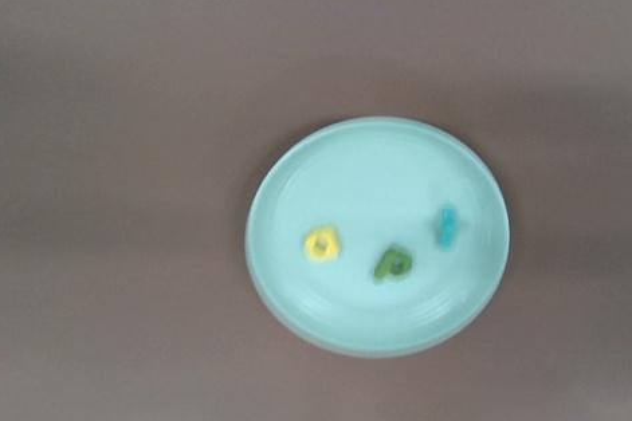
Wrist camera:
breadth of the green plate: 20.0 cm
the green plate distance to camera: 38.3 cm
